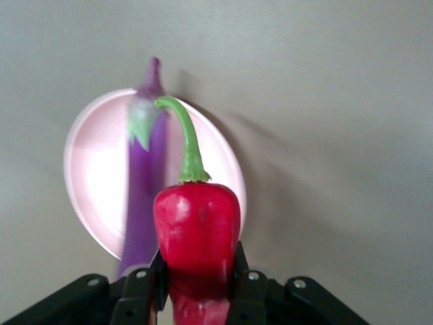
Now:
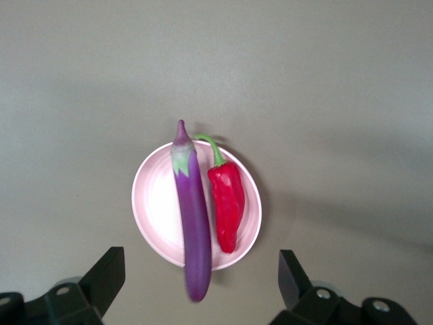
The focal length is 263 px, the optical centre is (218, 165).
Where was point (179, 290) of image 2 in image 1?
hidden
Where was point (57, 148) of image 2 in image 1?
out of view
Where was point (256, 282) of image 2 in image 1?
hidden
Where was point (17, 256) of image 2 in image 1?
out of view
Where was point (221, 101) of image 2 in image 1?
[228, 44]
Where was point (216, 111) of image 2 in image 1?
[216, 59]
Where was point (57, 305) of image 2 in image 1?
on the gripper
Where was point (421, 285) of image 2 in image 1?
out of view
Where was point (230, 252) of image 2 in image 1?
hidden
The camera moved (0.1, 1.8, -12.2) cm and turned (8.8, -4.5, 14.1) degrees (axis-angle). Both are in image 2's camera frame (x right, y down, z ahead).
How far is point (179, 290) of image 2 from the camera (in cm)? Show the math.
Match in image 1: hidden, so can't triangulate
Depth by eye ≈ 44.4 cm
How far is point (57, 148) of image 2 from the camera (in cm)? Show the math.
Match in image 1: out of view, so can't triangulate
Depth by eye ≈ 45.2 cm
